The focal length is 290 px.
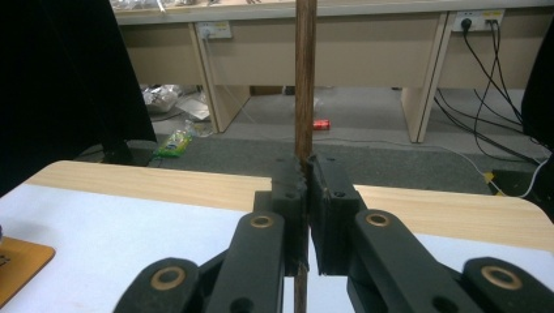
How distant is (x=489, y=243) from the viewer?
0.975 ft

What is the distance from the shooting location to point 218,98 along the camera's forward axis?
5.848 ft

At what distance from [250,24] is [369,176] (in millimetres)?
964

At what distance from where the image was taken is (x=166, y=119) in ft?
6.948

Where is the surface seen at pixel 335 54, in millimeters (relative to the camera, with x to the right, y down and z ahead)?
(290, -515, 1416)

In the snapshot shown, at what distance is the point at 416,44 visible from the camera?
1.314m

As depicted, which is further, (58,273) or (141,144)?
(141,144)

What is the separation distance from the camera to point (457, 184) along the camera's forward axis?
1.309 meters

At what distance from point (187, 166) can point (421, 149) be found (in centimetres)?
129.9

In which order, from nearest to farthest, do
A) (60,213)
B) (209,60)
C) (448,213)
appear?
1. (448,213)
2. (60,213)
3. (209,60)

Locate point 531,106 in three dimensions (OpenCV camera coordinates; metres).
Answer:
(1.019, -0.204, 1.131)

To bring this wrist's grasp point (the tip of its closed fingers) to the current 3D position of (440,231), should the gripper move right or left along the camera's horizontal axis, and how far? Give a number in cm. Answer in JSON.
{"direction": "right", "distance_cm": 18.8}

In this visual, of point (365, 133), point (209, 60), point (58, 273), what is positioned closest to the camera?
point (58, 273)

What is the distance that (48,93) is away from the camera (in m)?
1.318

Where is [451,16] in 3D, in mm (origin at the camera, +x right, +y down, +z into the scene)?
(742, -601, 1198)

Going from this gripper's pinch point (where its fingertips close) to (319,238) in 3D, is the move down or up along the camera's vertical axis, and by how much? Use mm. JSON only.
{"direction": "down", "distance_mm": 17}

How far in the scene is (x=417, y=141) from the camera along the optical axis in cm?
161.0

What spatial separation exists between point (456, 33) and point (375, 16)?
1.176 ft

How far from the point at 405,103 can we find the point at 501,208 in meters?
1.661

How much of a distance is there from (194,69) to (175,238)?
148.7cm

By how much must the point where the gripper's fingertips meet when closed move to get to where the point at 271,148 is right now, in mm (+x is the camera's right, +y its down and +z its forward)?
(-44, -60, 1576)

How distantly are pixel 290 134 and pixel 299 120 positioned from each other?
5.583 feet

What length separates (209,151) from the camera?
1.705 meters

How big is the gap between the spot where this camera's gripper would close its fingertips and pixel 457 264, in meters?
0.262

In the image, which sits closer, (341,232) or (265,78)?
(341,232)

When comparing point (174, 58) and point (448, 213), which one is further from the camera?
point (174, 58)

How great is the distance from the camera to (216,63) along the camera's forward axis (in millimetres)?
1595
